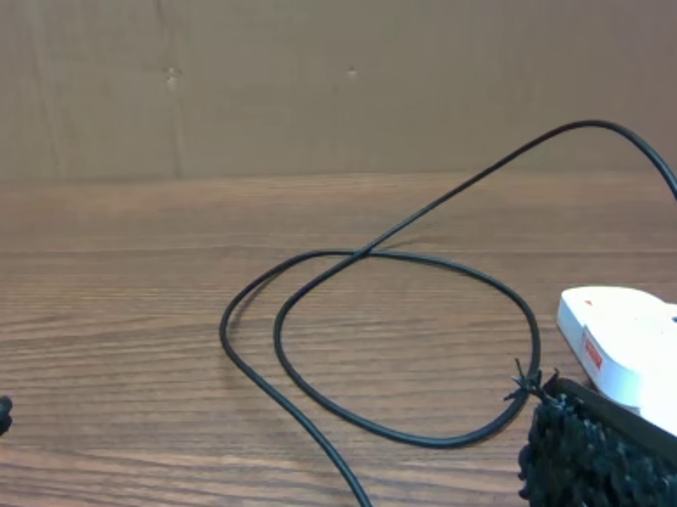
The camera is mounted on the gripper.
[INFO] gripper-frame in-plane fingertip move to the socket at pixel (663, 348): 20.7 cm to the right, then 12.1 cm down.
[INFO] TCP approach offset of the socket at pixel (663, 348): 16.4 cm.
